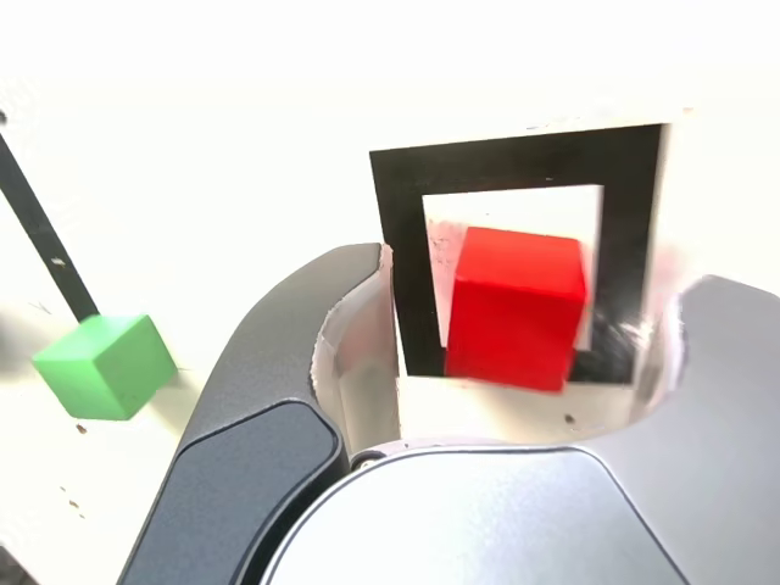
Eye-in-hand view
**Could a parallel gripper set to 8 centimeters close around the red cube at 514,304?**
Yes

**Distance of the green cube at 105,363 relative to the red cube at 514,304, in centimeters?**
~19.2 centimeters

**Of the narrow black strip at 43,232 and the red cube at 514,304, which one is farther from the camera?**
The narrow black strip

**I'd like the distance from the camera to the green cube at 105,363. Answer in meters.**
~0.224 meters

